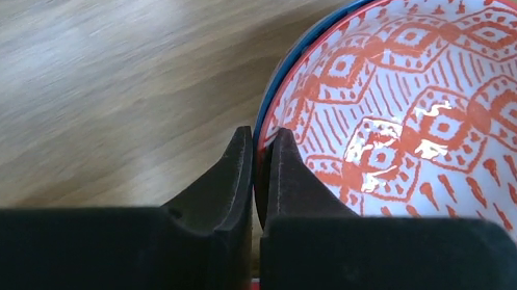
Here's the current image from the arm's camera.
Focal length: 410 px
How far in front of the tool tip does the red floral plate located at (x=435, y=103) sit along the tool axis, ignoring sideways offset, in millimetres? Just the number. 24
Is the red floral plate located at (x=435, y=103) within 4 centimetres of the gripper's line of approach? no
